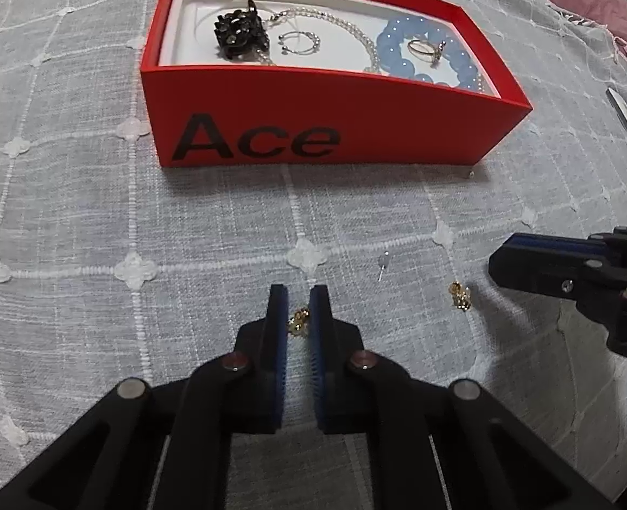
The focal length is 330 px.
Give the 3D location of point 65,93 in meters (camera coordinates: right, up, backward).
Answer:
(-0.137, 0.085, -0.131)

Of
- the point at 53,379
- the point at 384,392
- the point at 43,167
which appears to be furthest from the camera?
the point at 43,167

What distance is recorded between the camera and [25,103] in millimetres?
123

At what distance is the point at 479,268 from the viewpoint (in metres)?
0.159

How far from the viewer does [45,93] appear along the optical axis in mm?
128

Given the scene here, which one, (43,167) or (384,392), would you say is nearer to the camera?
(384,392)

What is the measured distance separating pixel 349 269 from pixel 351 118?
2.47 inches

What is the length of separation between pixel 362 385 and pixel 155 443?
5.2cm

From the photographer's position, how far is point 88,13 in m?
0.152

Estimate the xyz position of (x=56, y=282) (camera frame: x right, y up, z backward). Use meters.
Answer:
(-0.104, -0.015, -0.107)

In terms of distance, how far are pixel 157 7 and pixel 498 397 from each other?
23.0cm

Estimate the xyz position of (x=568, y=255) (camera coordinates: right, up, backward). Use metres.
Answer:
(0.098, -0.004, -0.102)

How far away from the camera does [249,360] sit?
0.268ft

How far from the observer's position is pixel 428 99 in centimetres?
11.8

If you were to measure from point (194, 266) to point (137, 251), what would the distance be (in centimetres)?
2.5

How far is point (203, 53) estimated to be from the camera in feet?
0.380

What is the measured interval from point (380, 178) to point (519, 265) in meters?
0.080

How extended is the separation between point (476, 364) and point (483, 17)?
0.370 metres

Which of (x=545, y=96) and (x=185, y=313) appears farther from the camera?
(x=545, y=96)

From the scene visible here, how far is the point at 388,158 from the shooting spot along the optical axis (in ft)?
0.528

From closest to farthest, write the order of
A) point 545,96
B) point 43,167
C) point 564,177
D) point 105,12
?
point 43,167 < point 105,12 < point 564,177 < point 545,96

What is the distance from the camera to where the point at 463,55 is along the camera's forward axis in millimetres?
155
